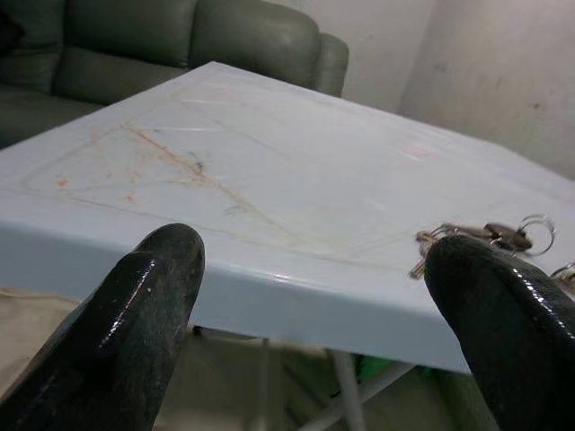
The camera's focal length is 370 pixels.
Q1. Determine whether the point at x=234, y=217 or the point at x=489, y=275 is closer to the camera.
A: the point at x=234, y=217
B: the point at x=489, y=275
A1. B

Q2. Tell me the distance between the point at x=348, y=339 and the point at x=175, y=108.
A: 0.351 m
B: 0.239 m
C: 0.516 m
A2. A

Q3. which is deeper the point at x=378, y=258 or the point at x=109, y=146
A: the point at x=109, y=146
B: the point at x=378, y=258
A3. A

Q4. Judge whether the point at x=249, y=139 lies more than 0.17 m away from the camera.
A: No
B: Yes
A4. B

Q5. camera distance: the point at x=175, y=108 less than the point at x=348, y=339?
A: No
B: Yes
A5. A

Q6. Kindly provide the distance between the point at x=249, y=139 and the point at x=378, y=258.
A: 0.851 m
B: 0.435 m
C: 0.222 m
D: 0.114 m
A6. C

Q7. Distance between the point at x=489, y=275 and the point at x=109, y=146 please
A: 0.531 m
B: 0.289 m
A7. B

